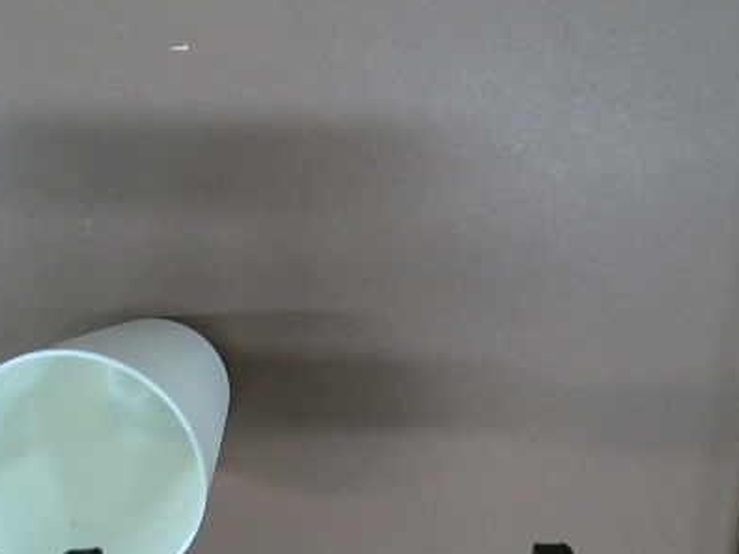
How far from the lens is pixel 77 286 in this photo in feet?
0.900

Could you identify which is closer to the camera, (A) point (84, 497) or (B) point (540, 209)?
(A) point (84, 497)

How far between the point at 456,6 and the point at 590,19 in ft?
0.154

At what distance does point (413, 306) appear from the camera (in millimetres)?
272

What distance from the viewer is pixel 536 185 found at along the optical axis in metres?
0.263

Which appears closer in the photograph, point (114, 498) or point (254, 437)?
point (114, 498)

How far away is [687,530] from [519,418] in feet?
0.273

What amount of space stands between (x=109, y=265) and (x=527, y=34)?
0.174m

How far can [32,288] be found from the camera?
27.5 centimetres

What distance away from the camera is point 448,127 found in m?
0.261

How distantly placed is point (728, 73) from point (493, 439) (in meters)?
0.158

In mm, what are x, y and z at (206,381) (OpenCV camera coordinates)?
(-55, 35, 243)

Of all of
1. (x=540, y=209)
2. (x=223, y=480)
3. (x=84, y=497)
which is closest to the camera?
(x=84, y=497)

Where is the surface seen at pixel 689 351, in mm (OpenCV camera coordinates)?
(121, 28, 272)

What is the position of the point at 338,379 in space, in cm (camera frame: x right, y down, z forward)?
(-1.2, 4.0, 27.8)

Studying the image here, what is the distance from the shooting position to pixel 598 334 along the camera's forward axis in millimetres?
272

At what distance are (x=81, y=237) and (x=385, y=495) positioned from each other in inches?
6.06

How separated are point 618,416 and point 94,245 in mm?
210

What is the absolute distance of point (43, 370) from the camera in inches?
9.08

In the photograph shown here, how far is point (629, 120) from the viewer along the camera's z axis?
0.258m

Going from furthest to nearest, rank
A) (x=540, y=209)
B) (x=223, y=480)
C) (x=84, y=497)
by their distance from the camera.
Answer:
1. (x=223, y=480)
2. (x=540, y=209)
3. (x=84, y=497)

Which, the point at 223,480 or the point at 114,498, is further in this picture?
the point at 223,480

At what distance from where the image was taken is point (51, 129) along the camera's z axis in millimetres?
264
